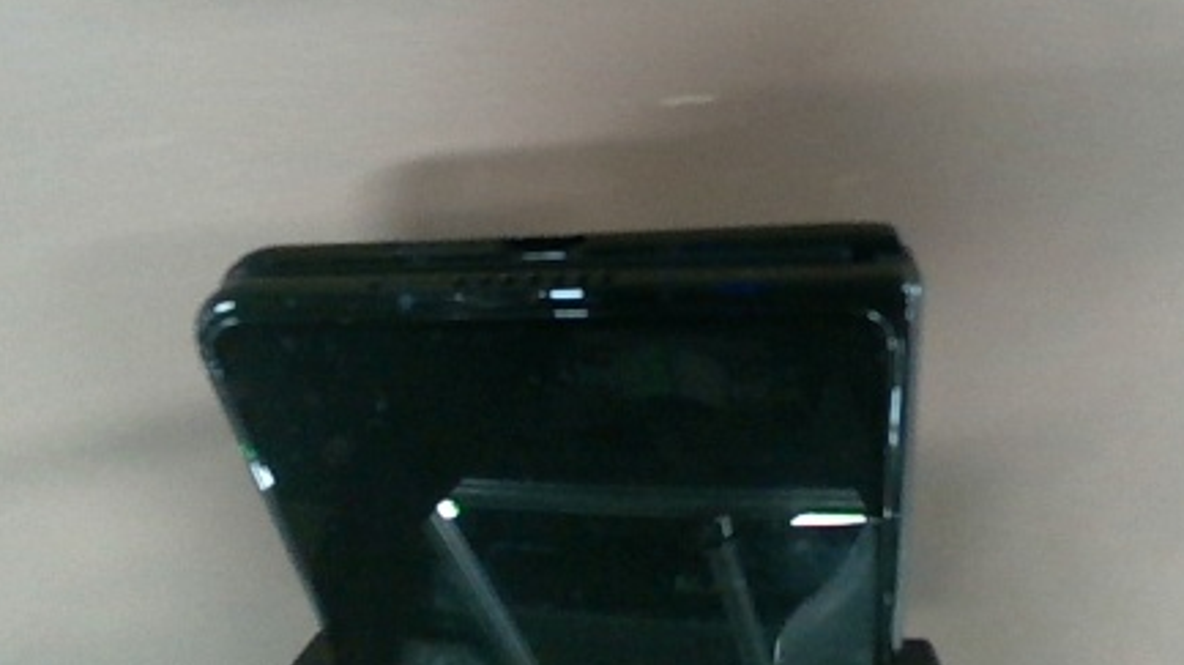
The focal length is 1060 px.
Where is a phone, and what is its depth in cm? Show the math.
Position in the image: (578, 480)
Endpoints: (307, 584), (895, 584)
Apparent size = 895 − 307 = 588 px
True size ≈ 7.0 cm
Depth = focal length × true size / apparent size = 1060 × 7.0 / 588 = 12.6 cm
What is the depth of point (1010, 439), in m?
0.17
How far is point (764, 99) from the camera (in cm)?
14.0
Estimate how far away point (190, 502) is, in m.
0.17
